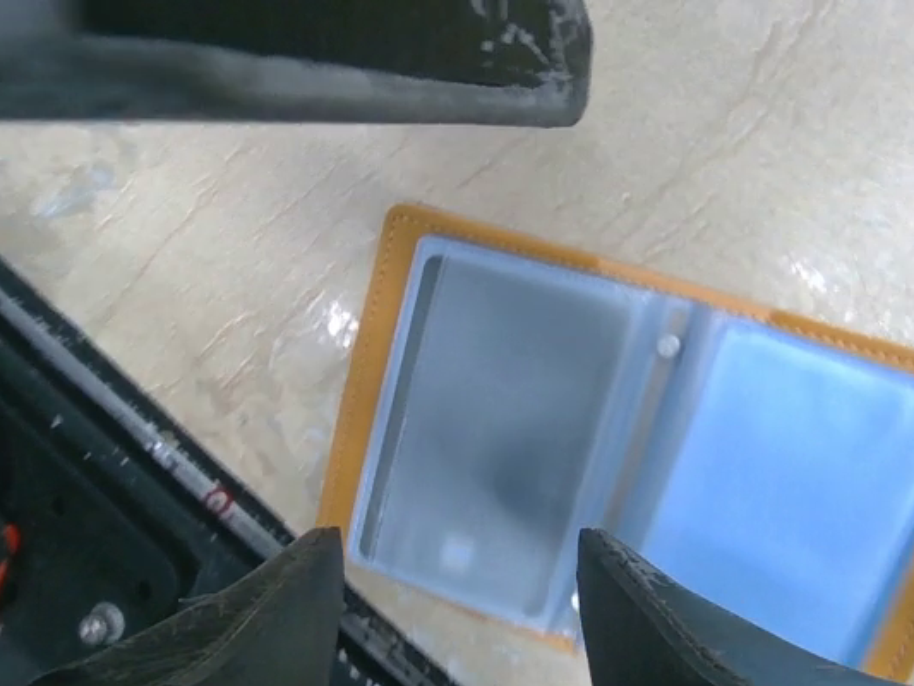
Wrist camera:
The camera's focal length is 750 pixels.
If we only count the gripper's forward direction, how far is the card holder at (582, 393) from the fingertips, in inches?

2.0 inches ahead.

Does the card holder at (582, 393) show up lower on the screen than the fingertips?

No.

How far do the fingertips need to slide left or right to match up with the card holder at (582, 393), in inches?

From here, 1.2 inches right.

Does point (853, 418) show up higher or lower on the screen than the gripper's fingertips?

In the picture, point (853, 418) appears higher than the gripper's fingertips.

